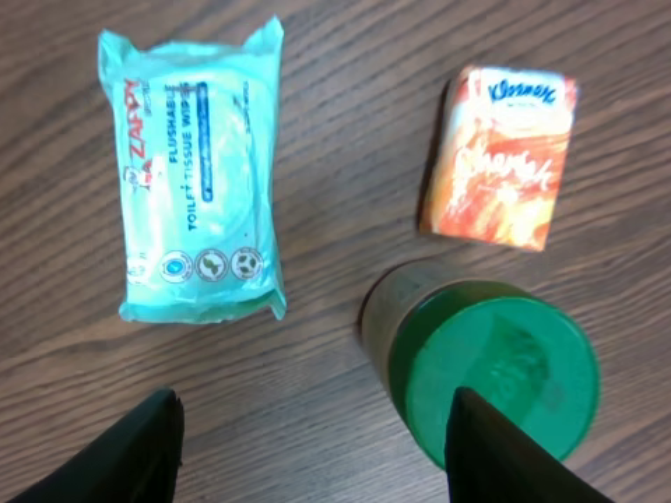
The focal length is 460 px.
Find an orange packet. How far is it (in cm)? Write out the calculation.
Location: (510, 105)
Endpoints: (483, 241), (517, 70)
Size in pixels = √((517 - 483)² + (241 - 70)²) = 174 px
True size ≈ 7.5 cm
Distance = focal length × true size / size in pixels = 460 × 7.5 / 174 = 19.8 cm
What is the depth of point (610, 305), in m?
0.235
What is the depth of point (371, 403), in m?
0.236
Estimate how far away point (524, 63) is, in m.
0.219
